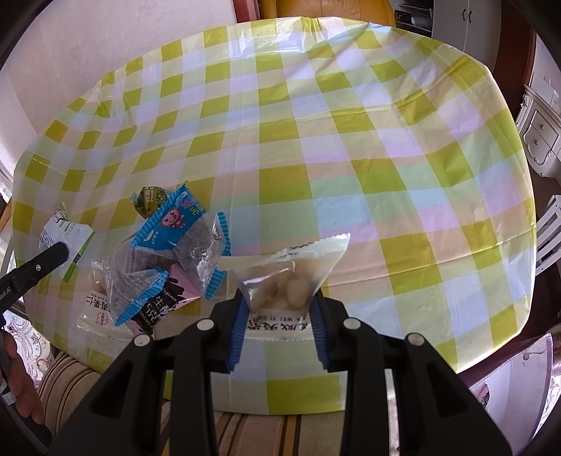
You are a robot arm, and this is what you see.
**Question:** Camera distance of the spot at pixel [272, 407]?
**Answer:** Maybe 12.7 centimetres.

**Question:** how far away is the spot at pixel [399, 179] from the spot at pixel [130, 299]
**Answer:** About 30.2 centimetres, straight-line.

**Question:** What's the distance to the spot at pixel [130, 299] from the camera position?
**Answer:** It's 14.4 centimetres away.

